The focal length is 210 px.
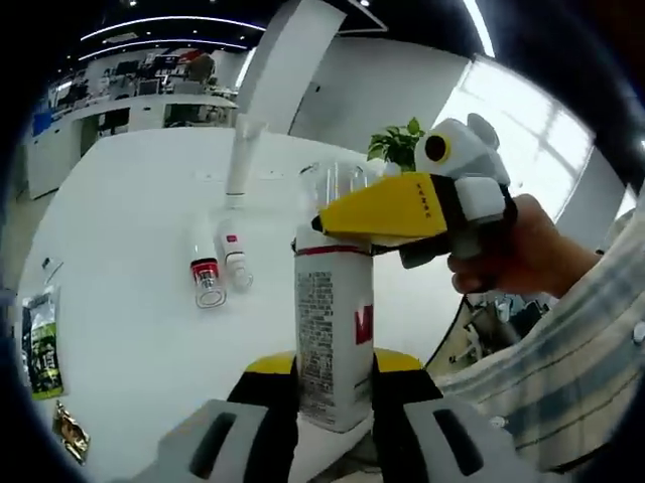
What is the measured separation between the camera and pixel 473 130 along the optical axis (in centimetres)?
11.8

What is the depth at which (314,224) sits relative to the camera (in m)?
0.07

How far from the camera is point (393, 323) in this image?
33.0 cm

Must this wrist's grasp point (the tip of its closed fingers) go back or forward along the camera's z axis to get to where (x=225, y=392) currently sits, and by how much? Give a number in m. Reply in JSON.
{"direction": "forward", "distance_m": 0.036}

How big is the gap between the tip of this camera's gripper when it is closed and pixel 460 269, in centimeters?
12.9

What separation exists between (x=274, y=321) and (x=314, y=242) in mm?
203

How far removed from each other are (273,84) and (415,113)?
5.735 feet

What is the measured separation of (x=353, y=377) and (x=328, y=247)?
0.06 metres

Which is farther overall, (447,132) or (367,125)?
(367,125)

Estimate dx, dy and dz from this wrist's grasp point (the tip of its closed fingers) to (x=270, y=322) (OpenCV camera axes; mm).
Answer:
(-74, 34, 123)

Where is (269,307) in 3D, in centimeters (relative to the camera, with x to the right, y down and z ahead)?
(-8.1, 6.8, 26.2)

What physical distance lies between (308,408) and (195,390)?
150 millimetres

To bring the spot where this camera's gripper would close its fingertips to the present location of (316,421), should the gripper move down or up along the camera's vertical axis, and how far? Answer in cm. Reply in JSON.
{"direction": "down", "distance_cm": 3.1}

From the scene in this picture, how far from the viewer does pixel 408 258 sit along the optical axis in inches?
5.40

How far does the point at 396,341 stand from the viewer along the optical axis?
303 mm

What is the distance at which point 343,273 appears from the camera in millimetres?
79

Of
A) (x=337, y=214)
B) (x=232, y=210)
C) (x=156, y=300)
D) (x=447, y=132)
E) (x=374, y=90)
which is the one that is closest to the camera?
(x=337, y=214)

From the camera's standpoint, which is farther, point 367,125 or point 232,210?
point 367,125

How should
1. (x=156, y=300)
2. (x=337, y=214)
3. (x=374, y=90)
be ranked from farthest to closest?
(x=374, y=90) → (x=156, y=300) → (x=337, y=214)

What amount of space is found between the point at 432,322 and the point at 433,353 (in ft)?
0.26

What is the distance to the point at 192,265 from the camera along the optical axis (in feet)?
0.71

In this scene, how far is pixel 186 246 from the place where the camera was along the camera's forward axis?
0.881 feet

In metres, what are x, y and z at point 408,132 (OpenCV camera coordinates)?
(0.397, -0.637, 0.923)

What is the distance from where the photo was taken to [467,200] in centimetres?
8.0

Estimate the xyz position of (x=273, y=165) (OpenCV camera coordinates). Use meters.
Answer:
(-0.187, -0.286, 0.622)

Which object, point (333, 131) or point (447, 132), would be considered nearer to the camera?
point (447, 132)

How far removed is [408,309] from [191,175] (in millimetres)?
567
